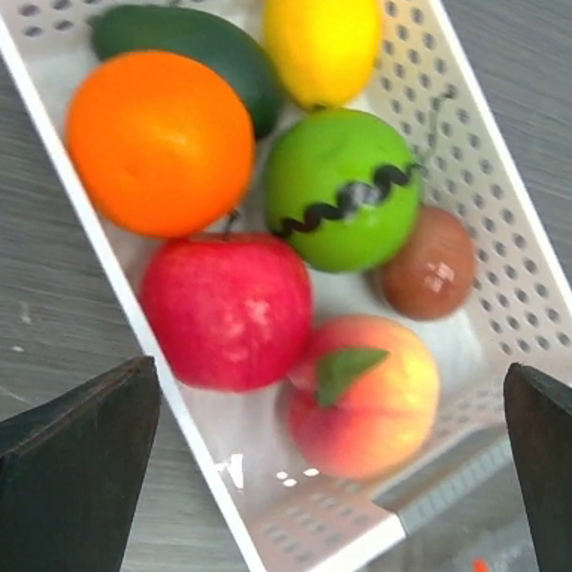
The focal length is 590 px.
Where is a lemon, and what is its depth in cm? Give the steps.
Location: (320, 15)
Edge pixels: (265, 32), (381, 32)
Size in the image = 381 − 265 = 116 px
True size ≈ 6.5 cm
Depth = focal length × true size ÷ size in the image = 590 × 6.5 ÷ 116 = 33.1 cm
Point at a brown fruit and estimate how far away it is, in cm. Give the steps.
Location: (426, 280)
Edge pixels: (401, 314), (462, 225)
Size in the image = √((462 − 401)² + (314 − 225)²) = 108 px
True size ≈ 6.0 cm
Depth = focal length × true size ÷ size in the image = 590 × 6.0 ÷ 108 = 32.8 cm
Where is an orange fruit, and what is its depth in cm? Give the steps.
Location: (162, 145)
Edge pixels: (119, 56), (204, 226)
Size in the image = √((204 − 119)² + (226 − 56)²) = 190 px
True size ≈ 7.5 cm
Depth = focal length × true size ÷ size in the image = 590 × 7.5 ÷ 190 = 23.3 cm
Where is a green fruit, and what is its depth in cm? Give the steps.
Location: (197, 35)
Edge pixels: (106, 11), (282, 99)
Size in the image = √((282 − 106)² + (99 − 11)²) = 197 px
True size ≈ 9.4 cm
Depth = focal length × true size ÷ size in the image = 590 × 9.4 ÷ 197 = 28.2 cm
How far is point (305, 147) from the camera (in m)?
0.274
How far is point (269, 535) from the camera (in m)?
0.279
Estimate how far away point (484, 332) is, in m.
0.371
